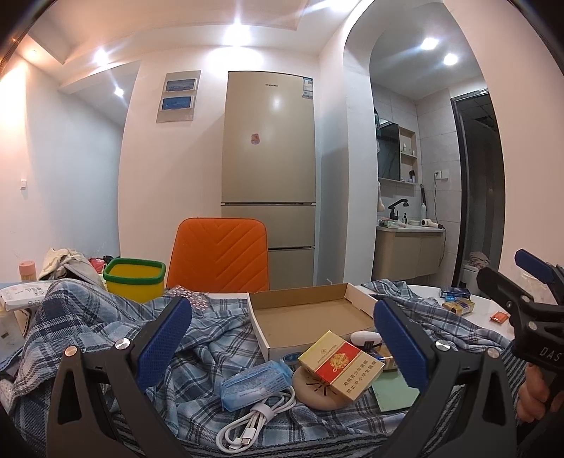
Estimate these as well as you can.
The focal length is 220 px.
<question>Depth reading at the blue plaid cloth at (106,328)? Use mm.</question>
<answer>132 millimeters</answer>
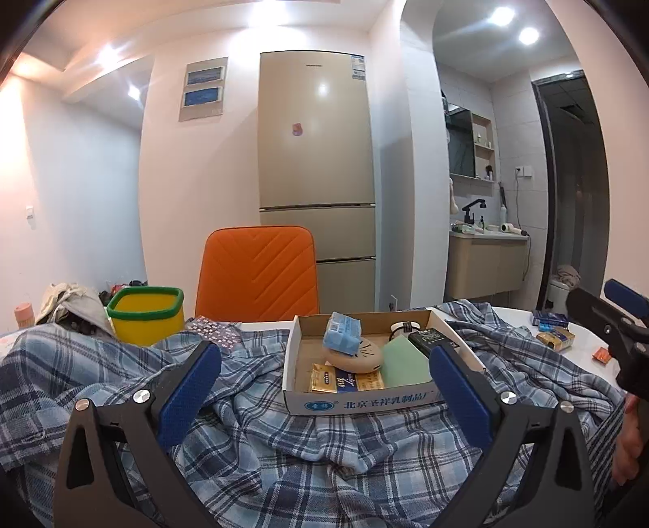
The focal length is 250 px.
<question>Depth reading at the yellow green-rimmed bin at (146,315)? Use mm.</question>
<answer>303 millimeters</answer>
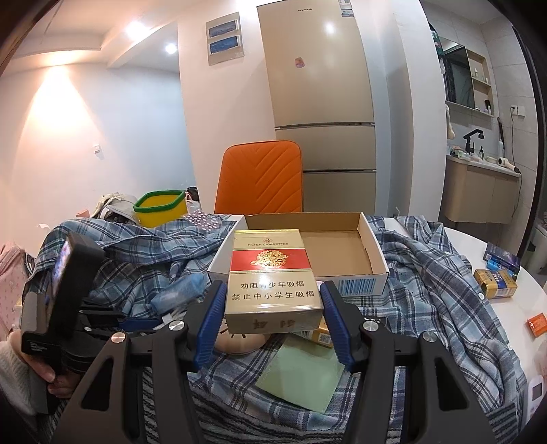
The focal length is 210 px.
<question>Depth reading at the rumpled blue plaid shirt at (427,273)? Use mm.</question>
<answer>237 millimeters</answer>
